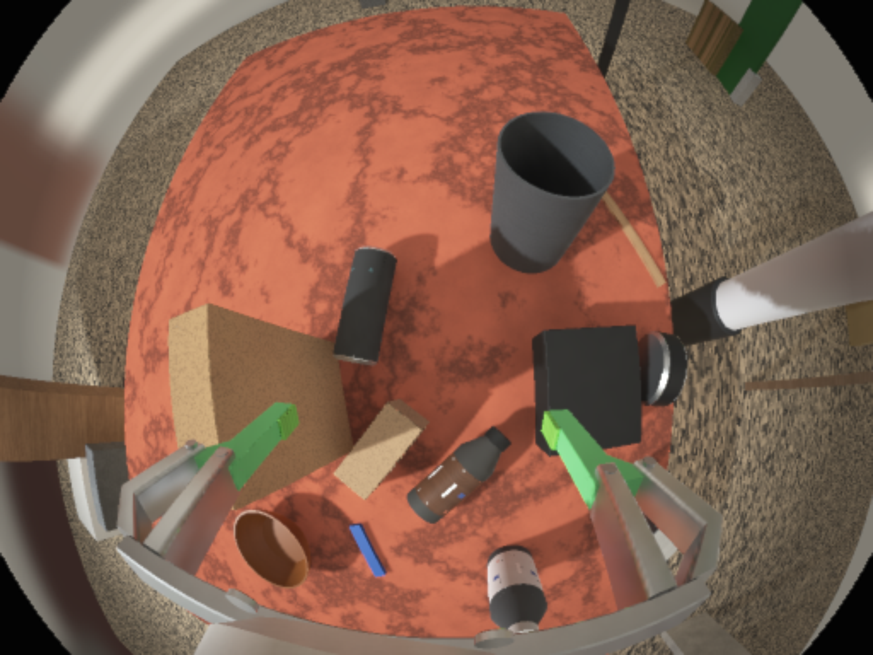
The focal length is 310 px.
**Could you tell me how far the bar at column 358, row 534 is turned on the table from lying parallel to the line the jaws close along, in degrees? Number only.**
68

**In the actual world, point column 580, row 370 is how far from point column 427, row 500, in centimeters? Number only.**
20.6

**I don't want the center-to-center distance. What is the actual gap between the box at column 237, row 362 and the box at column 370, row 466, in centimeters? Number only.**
0.7

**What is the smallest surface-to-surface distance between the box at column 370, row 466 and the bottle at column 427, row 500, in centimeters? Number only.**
3.1

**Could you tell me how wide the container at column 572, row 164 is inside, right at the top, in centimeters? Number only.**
9.7

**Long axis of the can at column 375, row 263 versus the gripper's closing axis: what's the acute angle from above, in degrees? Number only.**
82

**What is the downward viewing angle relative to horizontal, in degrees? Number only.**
78

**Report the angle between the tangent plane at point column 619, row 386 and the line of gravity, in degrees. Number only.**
90

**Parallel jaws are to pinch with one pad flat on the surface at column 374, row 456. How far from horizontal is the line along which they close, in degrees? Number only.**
90

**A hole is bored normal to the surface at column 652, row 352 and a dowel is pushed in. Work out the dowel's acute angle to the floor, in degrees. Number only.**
0

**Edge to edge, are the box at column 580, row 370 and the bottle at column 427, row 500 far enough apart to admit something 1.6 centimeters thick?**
Yes.

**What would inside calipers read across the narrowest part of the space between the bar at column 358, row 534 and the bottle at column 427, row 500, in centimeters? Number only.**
9.0

